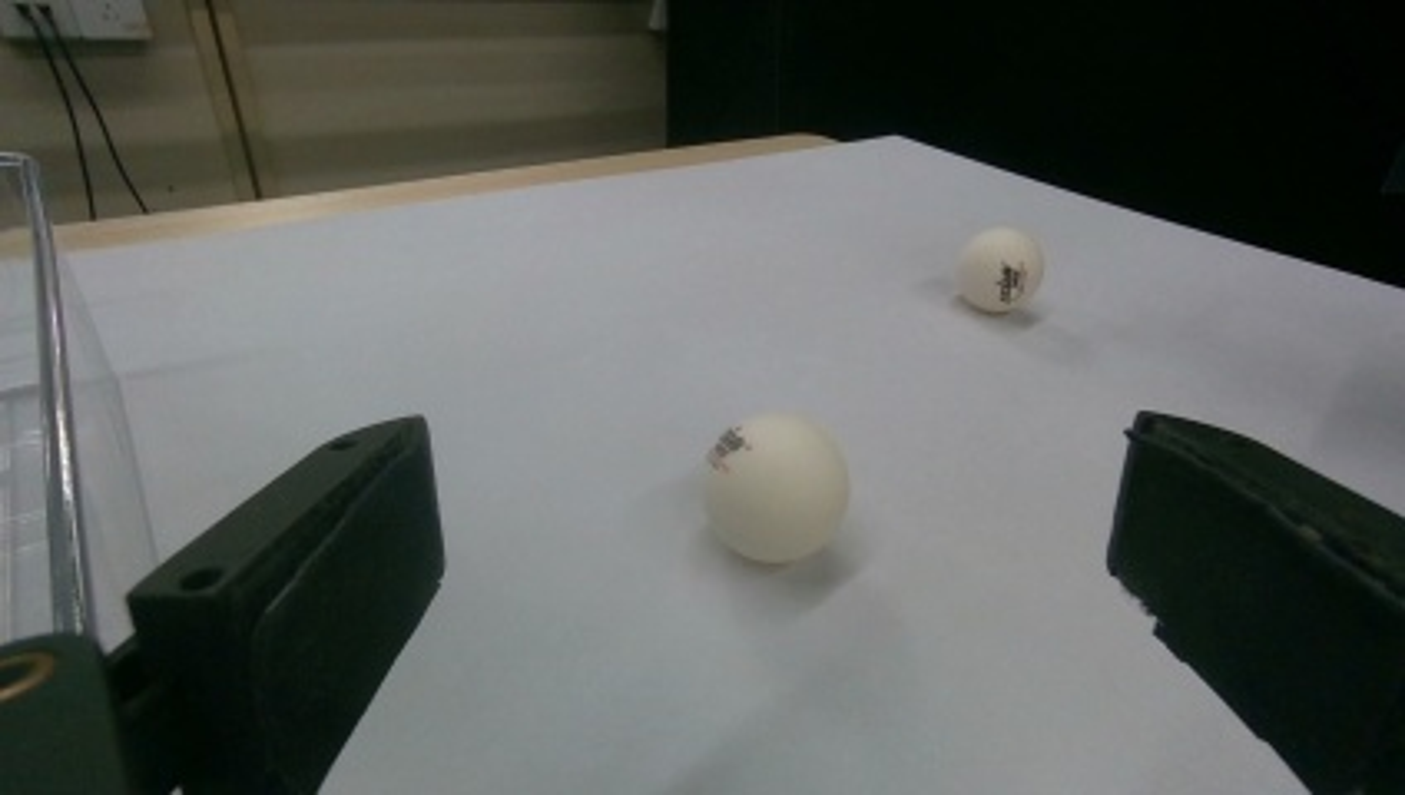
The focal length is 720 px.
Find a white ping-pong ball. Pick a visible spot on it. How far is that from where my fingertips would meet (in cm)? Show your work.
Where the fingertips would meet: at (764, 445), depth ≈ 11.4 cm
White ping-pong ball: at (777, 472), depth ≈ 17.9 cm
Ahead = object depth - fingertip depth = 17.9 - 11.4 = 6.5 cm
Right of the fingertips ≈ 0.9 cm
Down from the fingertips ≈ 1.1 cm
Total distance = √(ahead² + right² + down²) = √(6.5² + 0.9² + 1.1²) = 6.7 cm
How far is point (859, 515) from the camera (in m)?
0.22
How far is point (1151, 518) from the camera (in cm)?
7.7
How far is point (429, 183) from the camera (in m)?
0.49
